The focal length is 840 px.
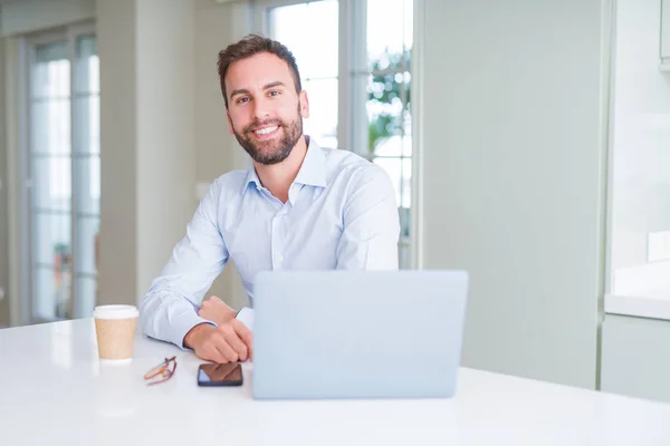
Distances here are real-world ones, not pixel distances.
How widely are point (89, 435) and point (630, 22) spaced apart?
2244 mm

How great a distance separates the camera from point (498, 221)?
3.01 meters

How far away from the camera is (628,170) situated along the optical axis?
2799 mm

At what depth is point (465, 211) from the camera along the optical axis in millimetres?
3113

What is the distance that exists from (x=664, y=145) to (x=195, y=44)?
281 cm

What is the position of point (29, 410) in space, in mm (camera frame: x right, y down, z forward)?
(-483, 298, 1334)

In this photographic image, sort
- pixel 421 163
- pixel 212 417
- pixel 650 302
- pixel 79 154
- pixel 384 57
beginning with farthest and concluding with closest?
pixel 79 154
pixel 384 57
pixel 421 163
pixel 650 302
pixel 212 417

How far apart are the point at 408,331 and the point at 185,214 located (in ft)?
12.1

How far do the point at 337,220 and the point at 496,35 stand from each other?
1205 mm

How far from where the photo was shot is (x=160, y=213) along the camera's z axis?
480 cm

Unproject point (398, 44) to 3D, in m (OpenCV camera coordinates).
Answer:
(0.29, -0.83, 3.88)

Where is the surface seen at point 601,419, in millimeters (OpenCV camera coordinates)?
(402, 297, 1271)

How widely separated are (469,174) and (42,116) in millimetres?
4118

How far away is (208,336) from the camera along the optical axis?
1753mm

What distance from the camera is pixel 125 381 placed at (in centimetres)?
151

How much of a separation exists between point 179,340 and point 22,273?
4.89 meters

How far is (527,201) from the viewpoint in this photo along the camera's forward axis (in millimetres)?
2932

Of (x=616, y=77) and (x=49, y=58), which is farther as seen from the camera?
(x=49, y=58)

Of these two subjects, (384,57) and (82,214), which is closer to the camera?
(384,57)

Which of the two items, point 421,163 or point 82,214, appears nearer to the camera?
point 421,163

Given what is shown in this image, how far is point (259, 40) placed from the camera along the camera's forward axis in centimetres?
220

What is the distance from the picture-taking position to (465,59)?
3.11 m

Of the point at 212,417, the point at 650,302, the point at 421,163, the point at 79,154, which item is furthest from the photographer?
the point at 79,154
